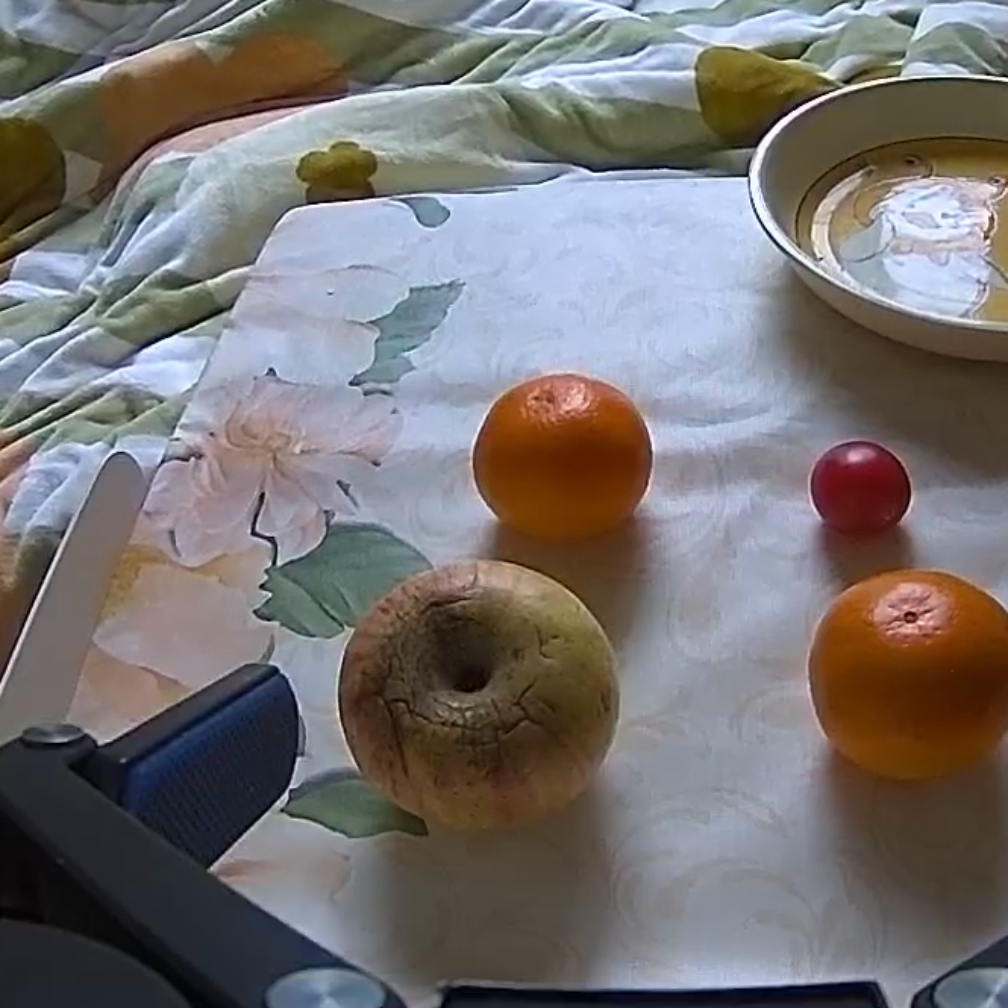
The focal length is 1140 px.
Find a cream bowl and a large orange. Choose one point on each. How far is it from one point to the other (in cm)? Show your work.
Cream bowl: at (857, 120), depth: about 51.6 cm
Large orange: at (916, 660), depth: about 27.4 cm
Difference in the image plane: about 20.2 cm
Depth difference = 51.6 - 27.4 = 24.2 cm
Distance = sqrt(difference in the image plane^2 + depth difference^2) = sqrt(20.2^2 + 24.2^2) = 31.5 cm
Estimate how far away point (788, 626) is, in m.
0.340
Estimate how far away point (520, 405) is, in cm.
35.7
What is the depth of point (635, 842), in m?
0.291
